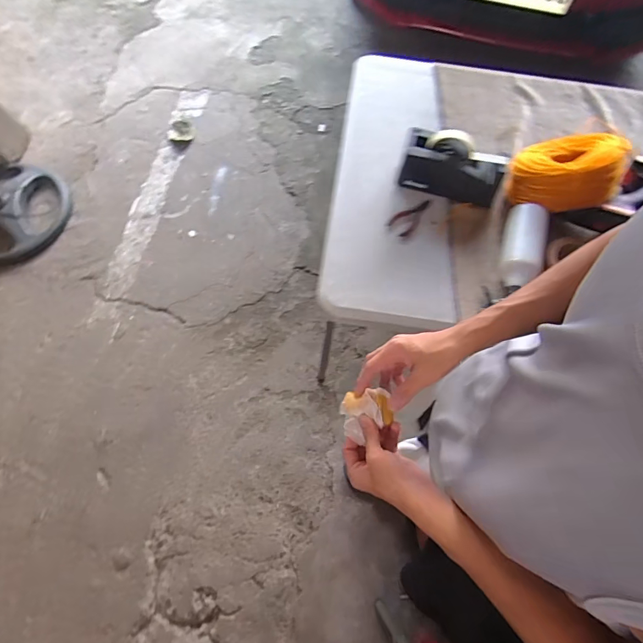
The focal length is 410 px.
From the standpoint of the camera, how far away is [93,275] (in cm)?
162.1

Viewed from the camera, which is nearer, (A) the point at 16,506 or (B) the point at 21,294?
(A) the point at 16,506

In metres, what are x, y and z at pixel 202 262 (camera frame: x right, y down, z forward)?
(-0.476, -0.234, 1.646)

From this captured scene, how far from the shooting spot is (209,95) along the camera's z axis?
203.3 cm

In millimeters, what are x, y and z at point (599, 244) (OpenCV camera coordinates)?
(302, -83, 447)

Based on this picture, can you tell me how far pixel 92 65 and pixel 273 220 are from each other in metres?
1.404

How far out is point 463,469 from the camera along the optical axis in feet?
1.622

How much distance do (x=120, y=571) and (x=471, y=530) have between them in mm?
1220

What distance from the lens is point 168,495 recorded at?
4.282 ft

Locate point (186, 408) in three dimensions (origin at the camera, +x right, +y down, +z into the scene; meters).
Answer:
(-0.468, 0.299, 1.421)

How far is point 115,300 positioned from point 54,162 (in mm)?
778

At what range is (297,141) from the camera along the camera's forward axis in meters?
1.907

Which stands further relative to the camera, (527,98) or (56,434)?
(56,434)

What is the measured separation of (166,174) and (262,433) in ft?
3.995

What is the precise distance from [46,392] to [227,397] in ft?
2.060

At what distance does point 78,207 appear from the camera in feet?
5.934

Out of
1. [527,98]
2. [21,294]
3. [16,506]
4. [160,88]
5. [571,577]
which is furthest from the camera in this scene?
[160,88]

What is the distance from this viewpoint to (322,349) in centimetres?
151.9

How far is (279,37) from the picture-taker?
2.258m

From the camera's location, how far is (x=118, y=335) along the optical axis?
1.520 metres

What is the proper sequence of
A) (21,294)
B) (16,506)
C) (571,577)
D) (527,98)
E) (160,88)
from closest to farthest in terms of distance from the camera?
(571,577)
(527,98)
(16,506)
(21,294)
(160,88)

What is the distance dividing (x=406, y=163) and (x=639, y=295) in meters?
0.650

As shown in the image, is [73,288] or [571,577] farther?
[73,288]
